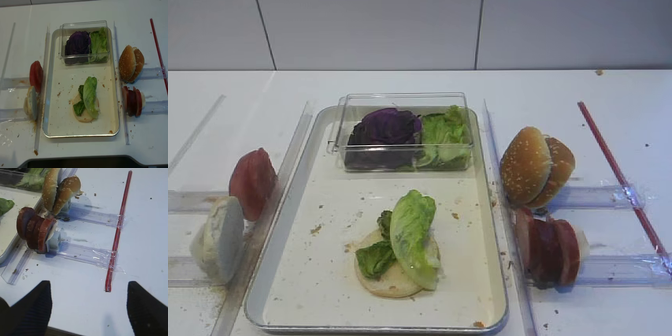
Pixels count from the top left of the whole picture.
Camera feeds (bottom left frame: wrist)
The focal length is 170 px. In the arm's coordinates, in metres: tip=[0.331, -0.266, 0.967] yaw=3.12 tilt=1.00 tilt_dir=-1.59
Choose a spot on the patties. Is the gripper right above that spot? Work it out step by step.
Patties: at (36, 232)
Going straight down, the gripper lands at: (87, 335)
Error right in the image: about -0.092 m
Error up in the image: about 0.152 m
Image right, in the arm's axes = (cos(yaw), sin(yaw)) = (cos(3.12), sin(3.12)) = (-1.000, 0.022)
Image up, in the arm's axes = (-sin(yaw), cos(yaw)) = (-0.022, -1.000)
Move = error right * image right + error up * image up = -0.092 * (-1.000, 0.022) + 0.152 * (-0.022, -1.000) = (0.089, -0.154) m
New position = tip + move = (0.331, -0.266) + (0.089, -0.154) = (0.420, -0.420) m
Length of the move = sqrt(0.089^2 + (-0.154)^2) = 0.178 m
Lined up (within 0.02 m)? 0.178 >= 0.02, so no
